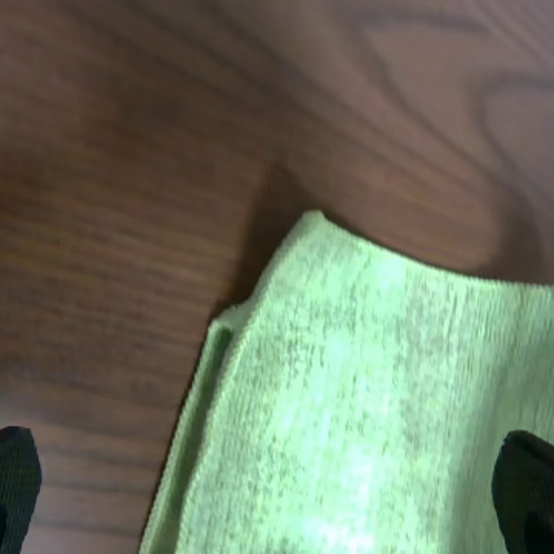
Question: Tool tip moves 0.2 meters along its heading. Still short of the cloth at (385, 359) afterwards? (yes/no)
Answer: no

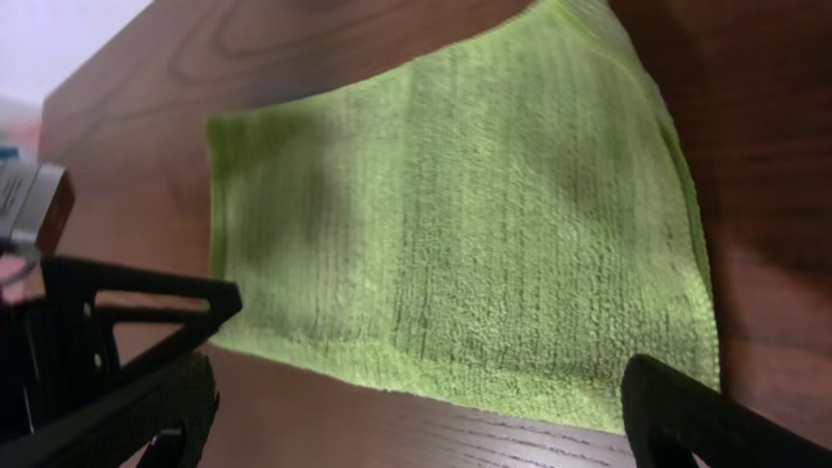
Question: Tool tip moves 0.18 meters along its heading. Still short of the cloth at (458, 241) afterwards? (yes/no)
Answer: no

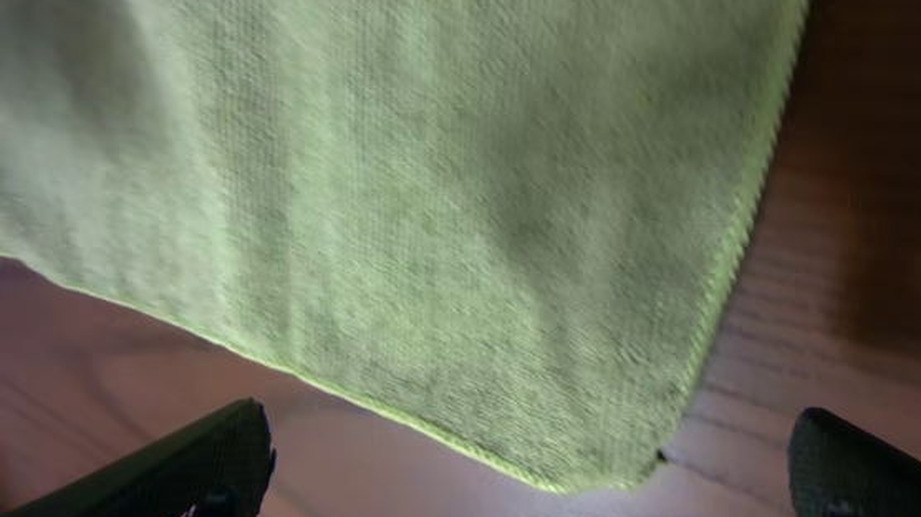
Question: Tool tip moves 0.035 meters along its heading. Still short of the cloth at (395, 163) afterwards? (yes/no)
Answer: yes

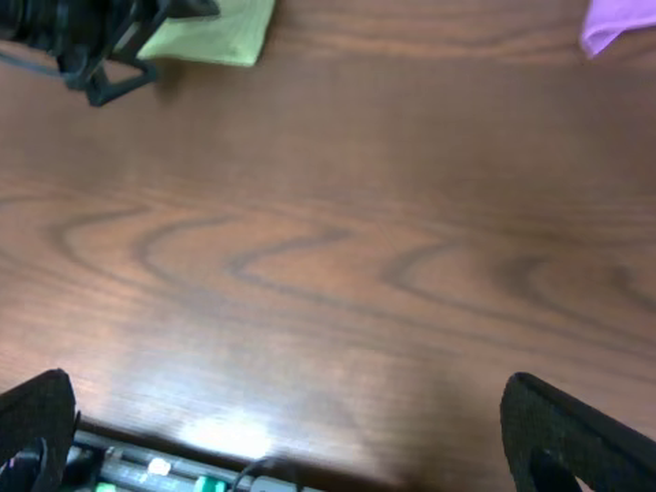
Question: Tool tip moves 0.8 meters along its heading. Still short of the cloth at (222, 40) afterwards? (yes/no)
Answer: no

